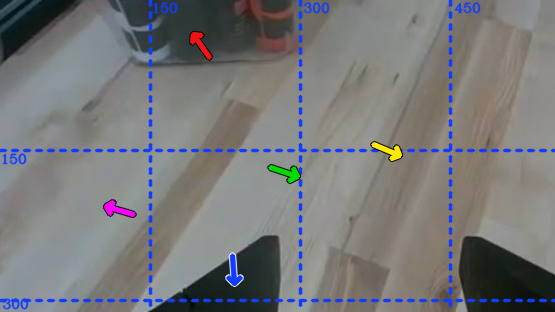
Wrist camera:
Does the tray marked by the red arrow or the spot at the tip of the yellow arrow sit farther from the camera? The tray marked by the red arrow.
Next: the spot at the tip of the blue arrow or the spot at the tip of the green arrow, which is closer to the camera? The spot at the tip of the blue arrow.
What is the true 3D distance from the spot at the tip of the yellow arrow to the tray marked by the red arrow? 184 mm.
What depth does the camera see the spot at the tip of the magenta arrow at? 316 mm.
